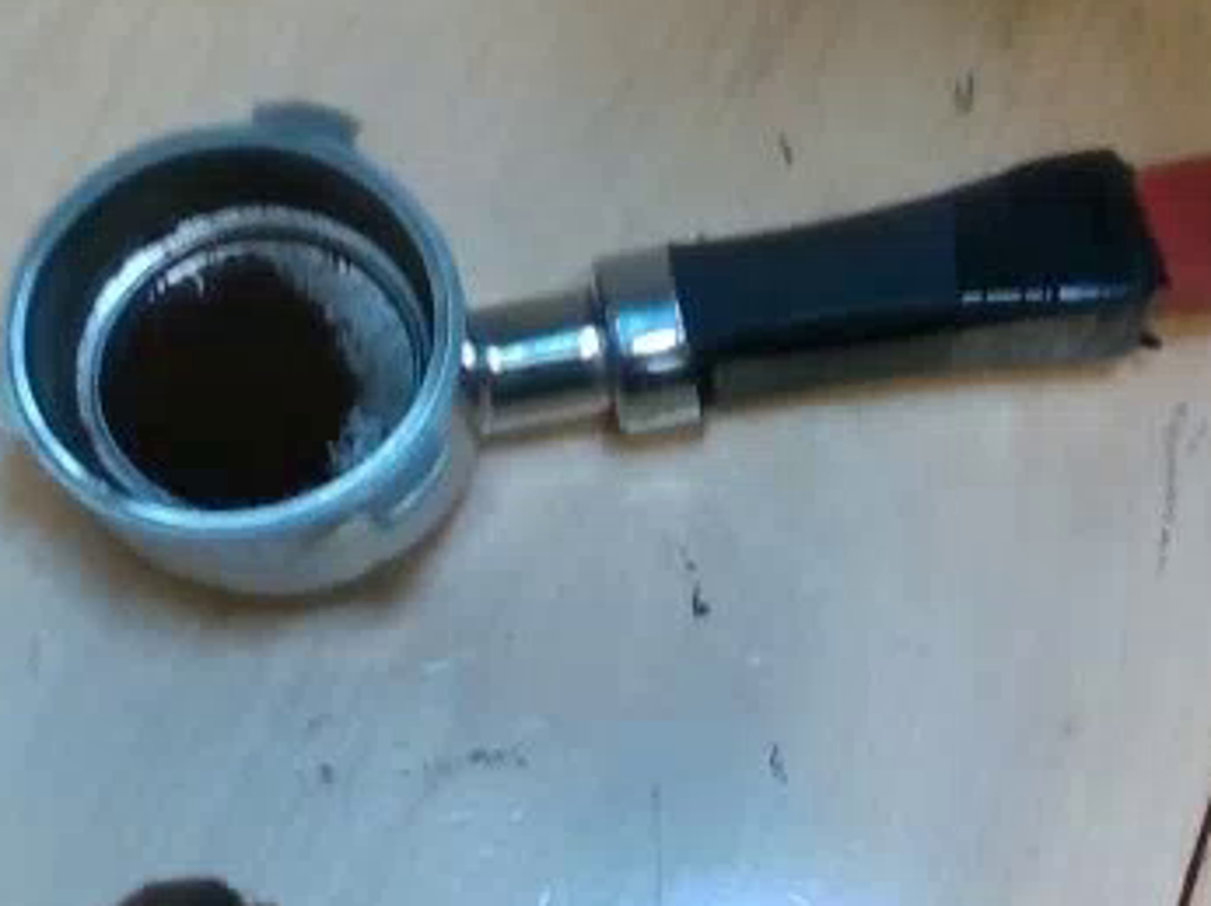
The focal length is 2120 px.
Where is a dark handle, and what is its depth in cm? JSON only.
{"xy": [1023, 267], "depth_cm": 31.3}
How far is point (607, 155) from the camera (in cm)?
33.5
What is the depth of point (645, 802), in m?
0.300
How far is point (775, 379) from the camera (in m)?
0.314
